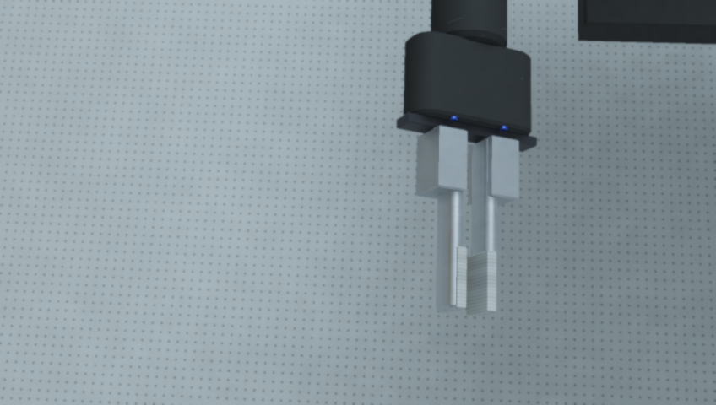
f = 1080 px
Q1. Estimate, in the real 3D scene, the distance from the surface at (78, 157) to the surface at (467, 72). I need it in cm. Return JSON.
A1. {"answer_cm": 87}

Q2. Does the surface at (467, 72) fall at a range of less than 29 centimetres from the camera? Return JSON.
A2. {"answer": false}

Q3. How much is the distance from the surface at (28, 334) to the surface at (410, 167)? I need it in cm. Return JSON.
A3. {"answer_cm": 52}

Q4. distance from camera to the surface at (28, 334)? I need it in cm. Return JSON.
A4. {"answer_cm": 132}

Q5. How far back from the lens is the surface at (512, 204)? I need it in cm. Return JSON.
A5. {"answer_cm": 134}

